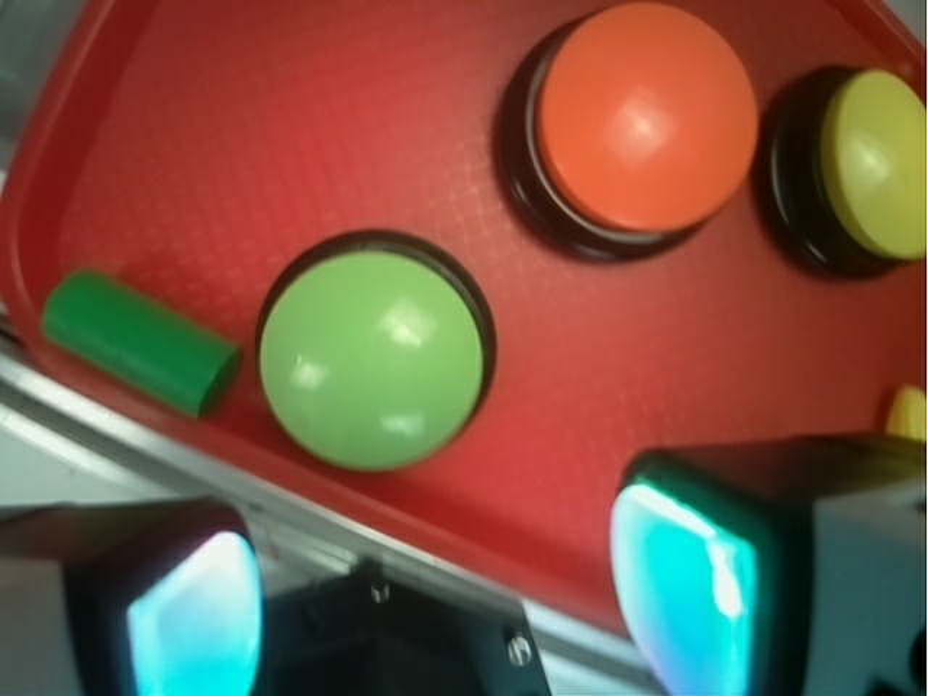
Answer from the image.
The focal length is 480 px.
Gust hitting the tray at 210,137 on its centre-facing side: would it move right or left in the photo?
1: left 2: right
1
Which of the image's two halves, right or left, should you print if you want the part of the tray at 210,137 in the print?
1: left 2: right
1
